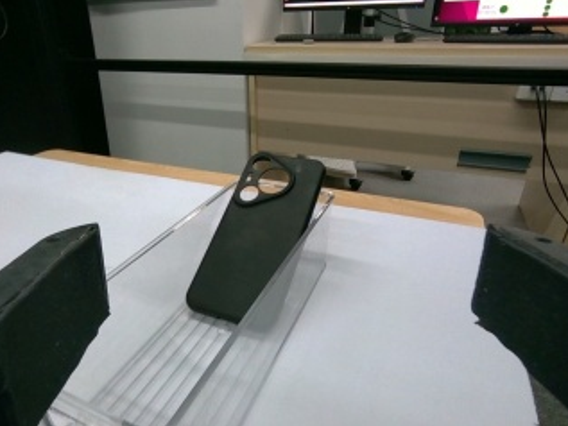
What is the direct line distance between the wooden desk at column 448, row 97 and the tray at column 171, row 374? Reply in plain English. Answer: Best guess: 1370 mm.
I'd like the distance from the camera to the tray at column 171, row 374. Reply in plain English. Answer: I'd say 254 mm.
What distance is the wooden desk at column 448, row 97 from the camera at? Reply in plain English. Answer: It's roughly 1362 mm from the lens.
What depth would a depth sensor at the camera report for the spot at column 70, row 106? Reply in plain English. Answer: It's roughly 1544 mm from the lens.
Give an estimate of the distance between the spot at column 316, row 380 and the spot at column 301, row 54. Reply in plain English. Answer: It's about 1342 mm.
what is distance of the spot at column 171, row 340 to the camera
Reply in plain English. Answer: The spot at column 171, row 340 sits about 281 mm away.
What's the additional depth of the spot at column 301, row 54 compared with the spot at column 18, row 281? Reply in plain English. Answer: Something like 1349 mm.
